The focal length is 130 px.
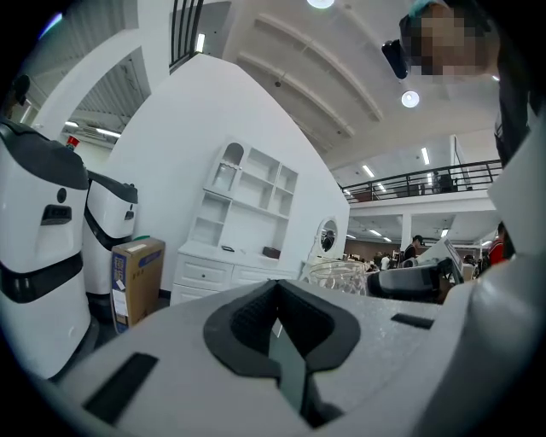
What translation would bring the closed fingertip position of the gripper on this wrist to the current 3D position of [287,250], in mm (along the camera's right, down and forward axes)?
(177, 407, 1689)

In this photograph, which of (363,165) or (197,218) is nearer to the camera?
(197,218)

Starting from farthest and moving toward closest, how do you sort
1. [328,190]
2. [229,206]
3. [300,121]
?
[300,121] > [328,190] > [229,206]

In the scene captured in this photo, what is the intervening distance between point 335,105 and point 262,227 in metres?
5.35

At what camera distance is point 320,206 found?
2.14 meters

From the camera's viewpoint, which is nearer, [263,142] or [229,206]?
[229,206]

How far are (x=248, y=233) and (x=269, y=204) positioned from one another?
0.45 m

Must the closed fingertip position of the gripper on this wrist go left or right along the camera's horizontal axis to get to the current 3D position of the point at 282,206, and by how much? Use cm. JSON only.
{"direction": "right", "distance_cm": 10.6}

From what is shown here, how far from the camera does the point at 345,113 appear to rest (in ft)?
12.45

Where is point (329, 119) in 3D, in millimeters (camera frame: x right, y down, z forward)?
(2218, -3931, 4185)

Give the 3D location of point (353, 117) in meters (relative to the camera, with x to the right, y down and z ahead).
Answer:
(3.140, -3.994, 3.846)

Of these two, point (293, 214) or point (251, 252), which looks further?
point (293, 214)

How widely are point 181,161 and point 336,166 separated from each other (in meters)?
4.86

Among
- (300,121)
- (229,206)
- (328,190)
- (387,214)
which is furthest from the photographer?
(300,121)

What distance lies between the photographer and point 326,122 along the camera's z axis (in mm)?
4160

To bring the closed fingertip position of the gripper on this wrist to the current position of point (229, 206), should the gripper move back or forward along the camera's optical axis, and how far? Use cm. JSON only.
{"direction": "forward", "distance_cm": 111.9}

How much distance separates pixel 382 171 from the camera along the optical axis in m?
3.93

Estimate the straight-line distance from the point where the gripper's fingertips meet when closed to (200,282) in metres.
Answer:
0.93

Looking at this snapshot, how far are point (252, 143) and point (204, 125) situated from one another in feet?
2.20

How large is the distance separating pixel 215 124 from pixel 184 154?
57.3 cm

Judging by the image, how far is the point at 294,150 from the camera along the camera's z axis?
1927 mm

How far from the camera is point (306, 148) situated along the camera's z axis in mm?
2052

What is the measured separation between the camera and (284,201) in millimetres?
1673

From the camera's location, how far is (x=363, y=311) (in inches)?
1.97

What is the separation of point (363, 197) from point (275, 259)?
4.26m

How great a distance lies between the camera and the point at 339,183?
5044 millimetres

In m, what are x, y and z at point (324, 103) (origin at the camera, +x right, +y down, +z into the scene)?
(1.879, -4.272, 3.686)
